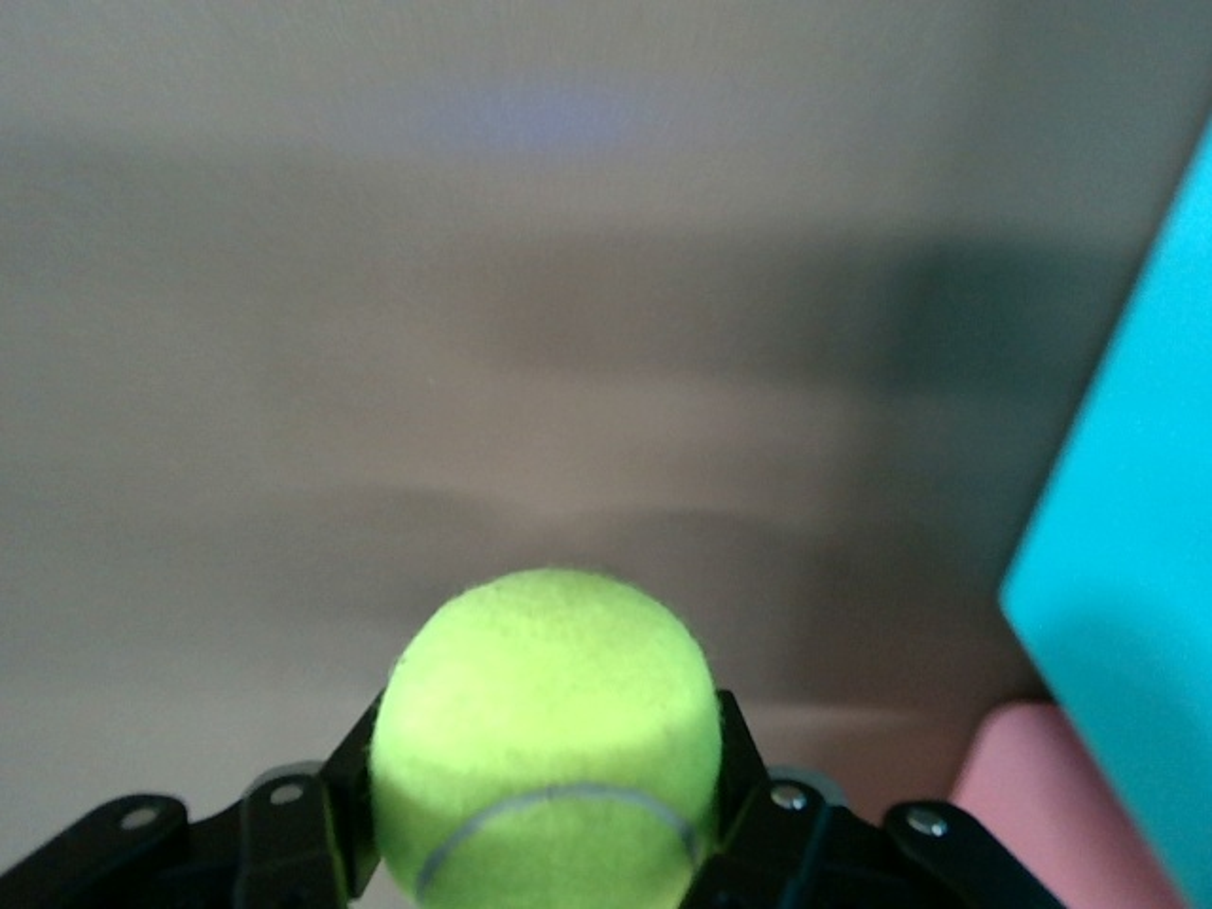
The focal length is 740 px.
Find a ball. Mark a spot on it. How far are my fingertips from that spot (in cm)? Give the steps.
Where the fingertips would meet: pixel (562, 724), depth ≈ 16.4 cm
Ball: pixel (544, 743), depth ≈ 12.3 cm
Ahead = object depth − fingertip depth = 12.3 − 16.4 = -4.1 cm
Right of the fingertips ≈ 0.0 cm
Down from the fingertips ≈ -1.2 cm
Total distance = √(ahead² + right² + down²) = √((-4.1)² + 0.0² + (-1.2)²) = 4.3 cm
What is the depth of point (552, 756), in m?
0.122
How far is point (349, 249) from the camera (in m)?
0.146
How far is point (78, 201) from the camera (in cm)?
14.1
